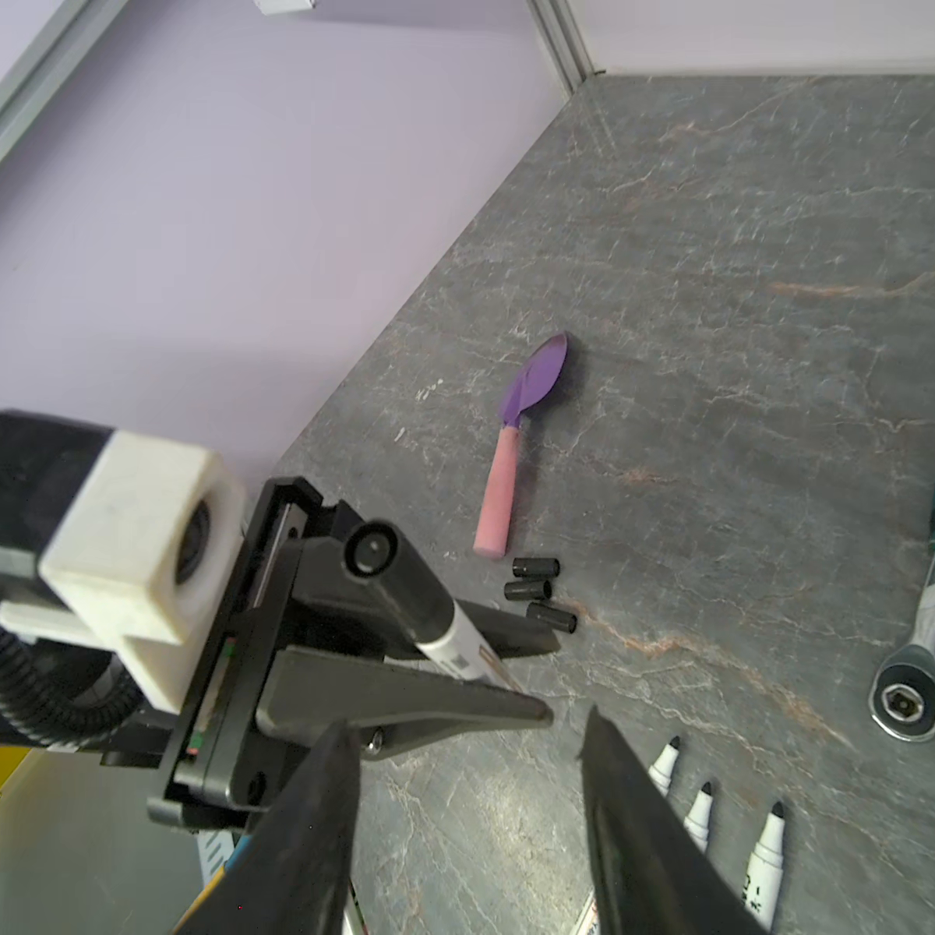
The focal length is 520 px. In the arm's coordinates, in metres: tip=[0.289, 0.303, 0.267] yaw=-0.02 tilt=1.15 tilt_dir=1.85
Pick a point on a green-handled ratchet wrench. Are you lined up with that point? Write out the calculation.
Green-handled ratchet wrench: pixel (909, 689)
Spot straight below the gripper: (738, 812)
Error right in the image: about 0.086 m
Error up in the image: about 0.039 m
Image right, in the arm's axes = (cos(yaw), sin(yaw)) = (cos(-0.02), sin(-0.02)) = (1.000, -0.020)
Image up, in the arm's axes = (-sin(yaw), cos(yaw)) = (0.020, 1.000)
Move = error right * image right + error up * image up = 0.086 * (1.000, -0.020) + 0.039 * (0.020, 1.000) = (0.087, 0.037) m
Goal = tip + move = (0.289, 0.303) + (0.087, 0.037) = (0.376, 0.340) m
Length of the move = sqrt(0.087^2 + 0.037^2) = 0.095 m
Lined up (within 0.02 m)? 0.095 >= 0.02, so no
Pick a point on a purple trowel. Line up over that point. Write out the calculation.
Purple trowel: pixel (535, 378)
Spot straight below the gripper: (738, 812)
Error right in the image: about -0.079 m
Error up in the image: about 0.298 m
Image right, in the arm's axes = (cos(yaw), sin(yaw)) = (cos(-0.02), sin(-0.02)) = (1.000, -0.020)
Image up, in the arm's axes = (-sin(yaw), cos(yaw)) = (0.020, 1.000)
Move = error right * image right + error up * image up = -0.079 * (1.000, -0.020) + 0.298 * (0.020, 1.000) = (-0.073, 0.300) m
Goal = tip + move = (0.289, 0.303) + (-0.073, 0.300) = (0.216, 0.603) m
Length of the move = sqrt((-0.073)^2 + 0.300^2) = 0.309 m
Lined up before the move (within 0.02 m)? 0.309 >= 0.02, so no
